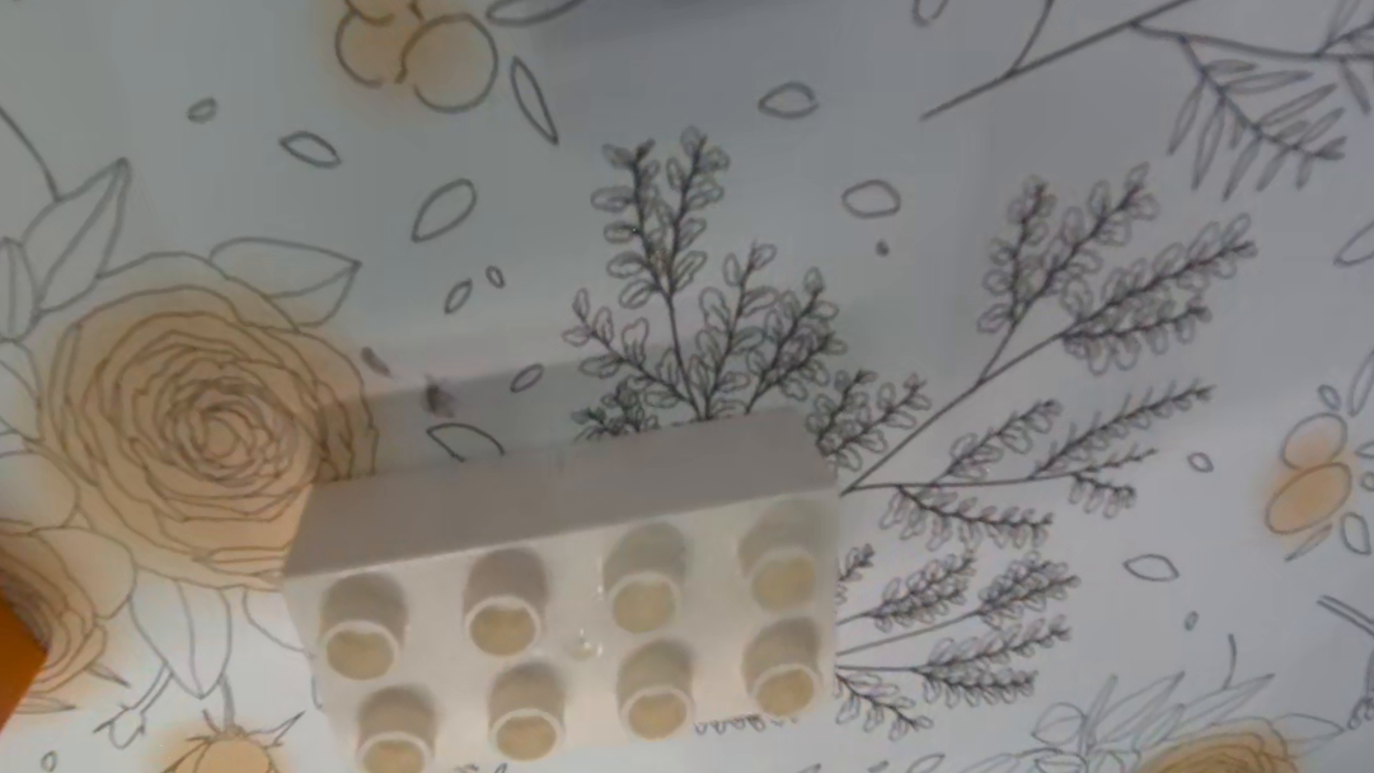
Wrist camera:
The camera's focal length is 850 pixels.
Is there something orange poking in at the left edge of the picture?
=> Yes, part of a solid orange object shows at the left edge.
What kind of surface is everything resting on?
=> A white surface with a floral print
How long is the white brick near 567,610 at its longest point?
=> ~0.061 metres
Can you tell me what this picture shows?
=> A white toy building brick with round hollow studs lies on a pale surface printed with orange flowers and leafy sprigs, with a bit of an orange object at the left edge.
